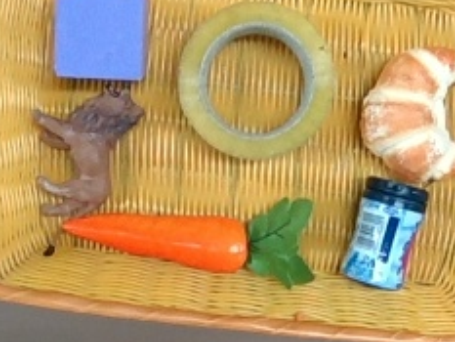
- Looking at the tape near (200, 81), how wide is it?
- roughly 111mm
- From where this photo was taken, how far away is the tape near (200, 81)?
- roughly 541mm
